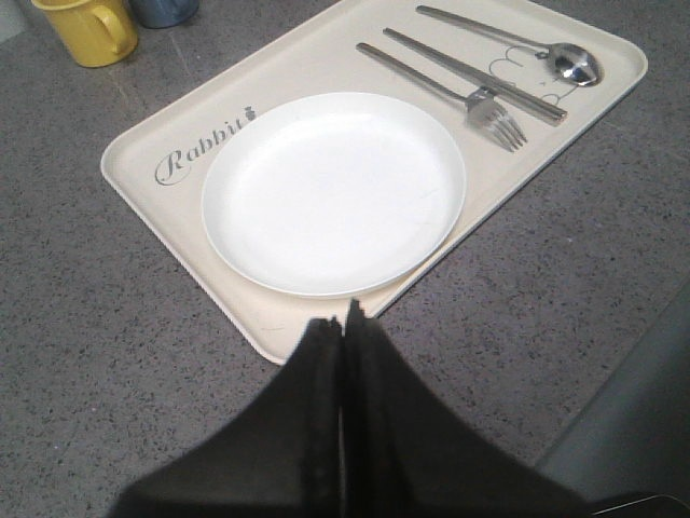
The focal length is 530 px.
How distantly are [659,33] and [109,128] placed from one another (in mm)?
474

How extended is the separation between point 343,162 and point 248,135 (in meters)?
0.08

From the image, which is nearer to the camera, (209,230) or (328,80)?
(209,230)

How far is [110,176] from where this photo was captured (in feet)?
1.34

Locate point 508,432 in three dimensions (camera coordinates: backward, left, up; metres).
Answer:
(-0.278, -0.085, -0.103)

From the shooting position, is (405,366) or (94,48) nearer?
(405,366)

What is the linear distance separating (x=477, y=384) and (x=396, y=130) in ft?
0.65

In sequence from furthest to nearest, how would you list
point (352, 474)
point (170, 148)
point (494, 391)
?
point (170, 148)
point (494, 391)
point (352, 474)

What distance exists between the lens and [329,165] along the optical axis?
15.60 inches

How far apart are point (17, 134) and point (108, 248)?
0.18 metres

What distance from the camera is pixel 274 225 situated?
0.37m

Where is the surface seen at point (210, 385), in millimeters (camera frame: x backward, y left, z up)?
(-311, 79, -88)

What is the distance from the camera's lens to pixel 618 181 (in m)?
0.36

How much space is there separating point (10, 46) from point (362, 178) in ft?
1.44

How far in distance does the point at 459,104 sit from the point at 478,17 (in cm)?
11.8

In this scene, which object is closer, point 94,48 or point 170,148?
point 170,148

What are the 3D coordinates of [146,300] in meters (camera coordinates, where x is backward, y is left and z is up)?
(-0.352, 0.132, -0.043)

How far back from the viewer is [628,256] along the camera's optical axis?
329 millimetres

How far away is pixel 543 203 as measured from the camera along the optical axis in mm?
359

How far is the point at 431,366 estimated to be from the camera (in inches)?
11.92

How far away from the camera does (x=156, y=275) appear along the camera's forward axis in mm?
362

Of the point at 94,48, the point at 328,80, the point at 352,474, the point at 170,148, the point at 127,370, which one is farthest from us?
the point at 94,48

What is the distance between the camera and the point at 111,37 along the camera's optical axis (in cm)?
48.1
